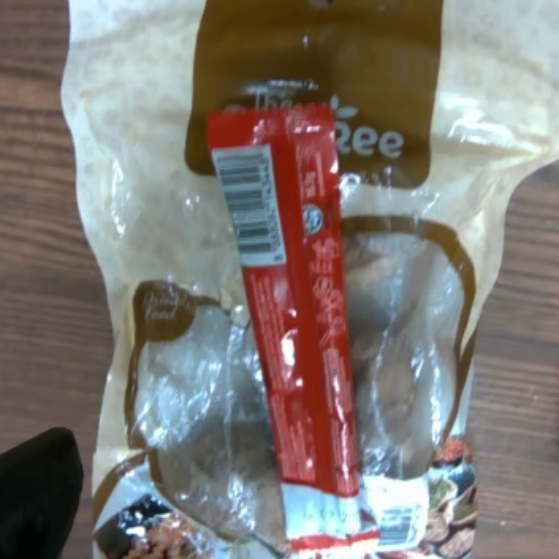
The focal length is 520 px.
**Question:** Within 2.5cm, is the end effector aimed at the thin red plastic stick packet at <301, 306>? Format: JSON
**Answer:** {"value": true}

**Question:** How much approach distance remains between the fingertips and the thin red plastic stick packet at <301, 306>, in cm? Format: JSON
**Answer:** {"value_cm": 5.9}

